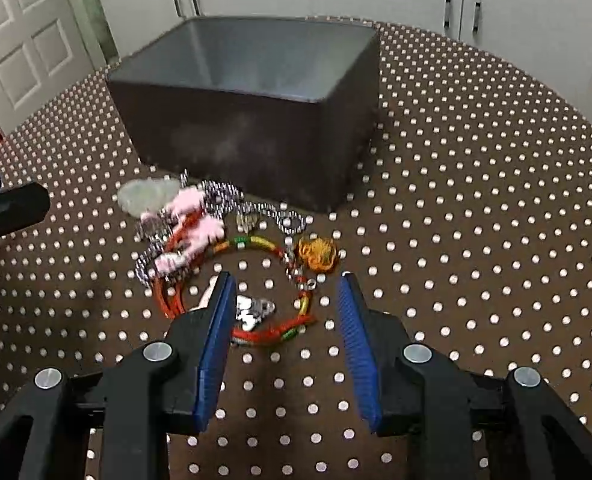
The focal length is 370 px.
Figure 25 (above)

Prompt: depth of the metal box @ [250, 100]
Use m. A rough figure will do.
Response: 0.15

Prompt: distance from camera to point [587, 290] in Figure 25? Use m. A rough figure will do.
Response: 0.14

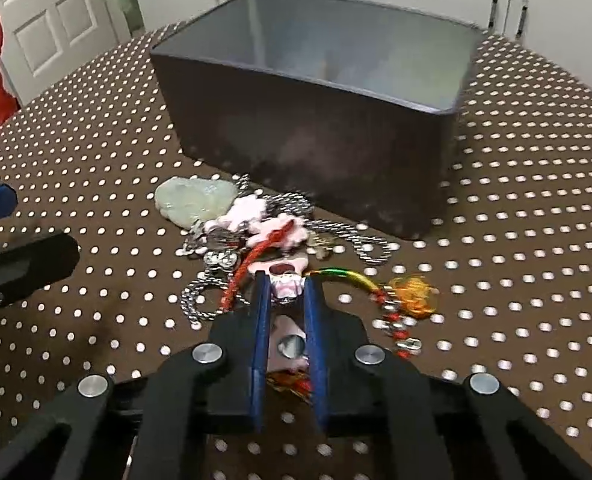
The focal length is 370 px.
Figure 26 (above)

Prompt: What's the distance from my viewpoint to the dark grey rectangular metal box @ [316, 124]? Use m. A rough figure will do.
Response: 0.13

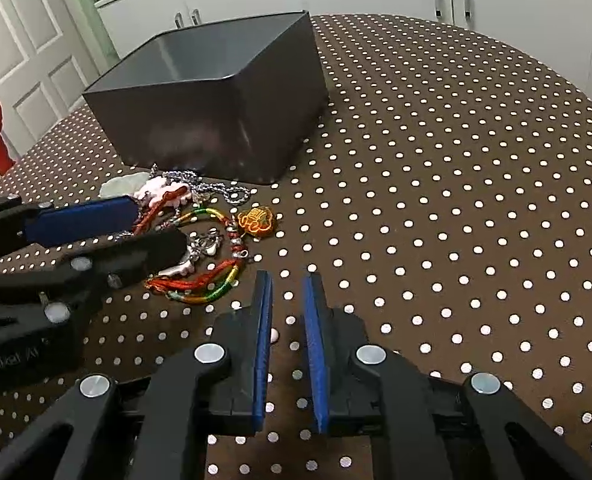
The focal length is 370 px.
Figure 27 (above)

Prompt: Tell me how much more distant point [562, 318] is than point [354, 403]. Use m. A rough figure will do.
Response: 0.04

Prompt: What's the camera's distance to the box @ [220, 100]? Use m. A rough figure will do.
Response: 0.17

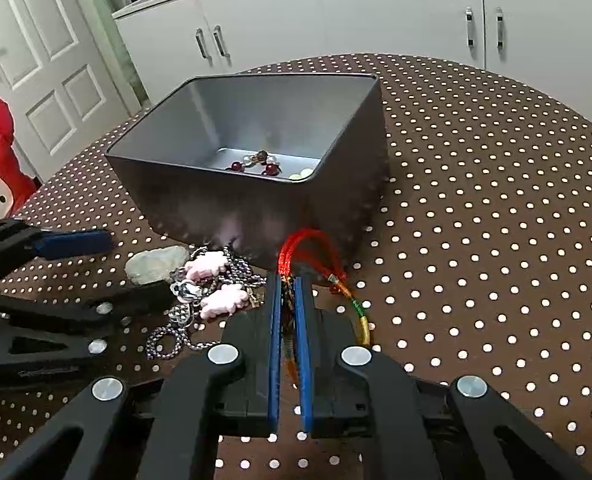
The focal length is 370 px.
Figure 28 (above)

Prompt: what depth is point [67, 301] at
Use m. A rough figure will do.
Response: 0.21

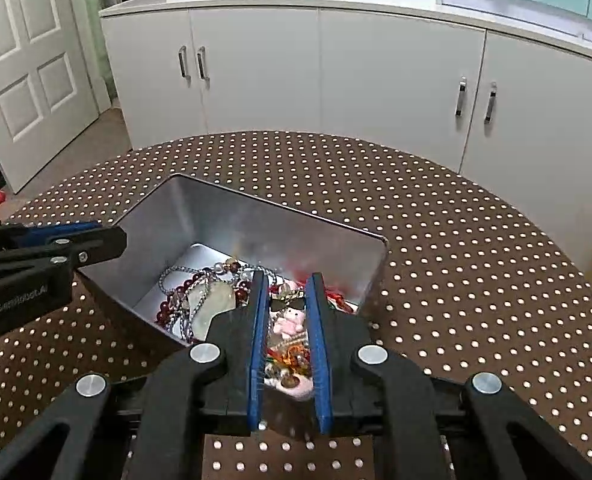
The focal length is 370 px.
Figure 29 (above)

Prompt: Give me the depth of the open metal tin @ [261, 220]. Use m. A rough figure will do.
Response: 0.21

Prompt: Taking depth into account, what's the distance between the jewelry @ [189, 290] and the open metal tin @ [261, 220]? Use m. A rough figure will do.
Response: 0.06

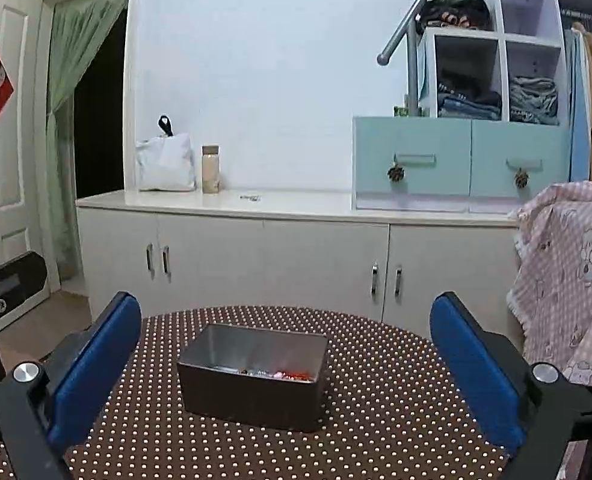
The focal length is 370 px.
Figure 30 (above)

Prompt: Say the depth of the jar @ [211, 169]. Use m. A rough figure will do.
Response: 1.44

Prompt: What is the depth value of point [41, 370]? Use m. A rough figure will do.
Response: 0.07

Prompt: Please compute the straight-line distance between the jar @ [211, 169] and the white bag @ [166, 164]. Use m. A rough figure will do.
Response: 0.21

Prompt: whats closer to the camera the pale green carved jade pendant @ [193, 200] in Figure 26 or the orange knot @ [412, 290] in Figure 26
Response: orange knot

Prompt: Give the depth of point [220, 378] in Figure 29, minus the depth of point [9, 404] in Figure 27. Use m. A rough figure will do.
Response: -0.06

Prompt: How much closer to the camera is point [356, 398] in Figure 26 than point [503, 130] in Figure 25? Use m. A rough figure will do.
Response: 0.14

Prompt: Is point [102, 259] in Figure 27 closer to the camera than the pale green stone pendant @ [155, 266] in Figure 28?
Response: Yep

